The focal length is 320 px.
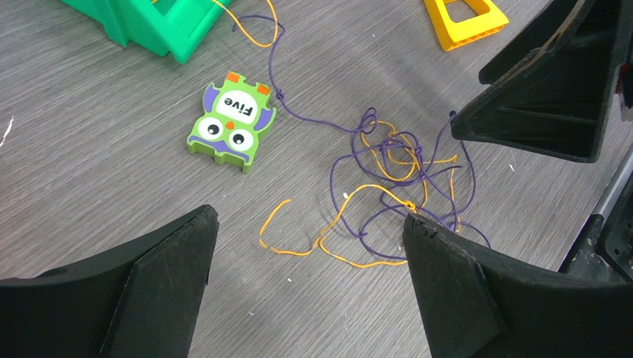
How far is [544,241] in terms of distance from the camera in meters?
0.311

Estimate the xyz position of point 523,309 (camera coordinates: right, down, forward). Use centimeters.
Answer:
(4.1, 2.6, 6.4)

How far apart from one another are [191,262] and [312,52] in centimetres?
23.9

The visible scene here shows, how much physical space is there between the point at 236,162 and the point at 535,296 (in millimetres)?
212

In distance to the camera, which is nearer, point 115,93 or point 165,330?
point 165,330

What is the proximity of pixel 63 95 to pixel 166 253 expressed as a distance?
0.207 meters

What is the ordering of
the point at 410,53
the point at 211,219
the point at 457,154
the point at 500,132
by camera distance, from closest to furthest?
the point at 211,219, the point at 500,132, the point at 457,154, the point at 410,53

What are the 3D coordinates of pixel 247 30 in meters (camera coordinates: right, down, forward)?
(-0.062, -0.133, 0.287)

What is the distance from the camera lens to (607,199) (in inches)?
13.72

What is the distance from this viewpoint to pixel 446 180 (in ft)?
0.985

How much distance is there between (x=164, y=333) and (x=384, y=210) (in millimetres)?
193

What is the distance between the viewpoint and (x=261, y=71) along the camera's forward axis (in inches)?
10.98

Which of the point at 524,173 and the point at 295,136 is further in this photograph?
the point at 524,173

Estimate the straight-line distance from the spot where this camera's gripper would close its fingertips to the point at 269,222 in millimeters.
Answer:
101

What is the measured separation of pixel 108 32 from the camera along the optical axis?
9.45 inches

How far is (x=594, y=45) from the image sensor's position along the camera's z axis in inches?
5.74

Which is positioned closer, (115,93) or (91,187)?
(91,187)

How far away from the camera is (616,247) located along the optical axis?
1.051 feet

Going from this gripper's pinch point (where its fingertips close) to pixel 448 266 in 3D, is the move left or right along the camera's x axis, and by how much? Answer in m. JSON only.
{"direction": "right", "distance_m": 0.044}

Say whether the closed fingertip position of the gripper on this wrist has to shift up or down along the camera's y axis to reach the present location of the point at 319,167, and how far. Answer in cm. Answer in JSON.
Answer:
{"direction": "up", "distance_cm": 2.9}

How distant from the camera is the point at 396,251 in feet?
0.871

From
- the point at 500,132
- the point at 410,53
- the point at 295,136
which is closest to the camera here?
the point at 500,132

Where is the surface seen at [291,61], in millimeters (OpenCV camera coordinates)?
(-23, -107, 290)

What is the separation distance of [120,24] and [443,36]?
302 mm

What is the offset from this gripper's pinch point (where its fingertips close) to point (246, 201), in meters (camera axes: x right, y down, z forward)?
(-0.050, -0.002, 0.094)

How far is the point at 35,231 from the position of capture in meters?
0.202

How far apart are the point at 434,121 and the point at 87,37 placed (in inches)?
12.02
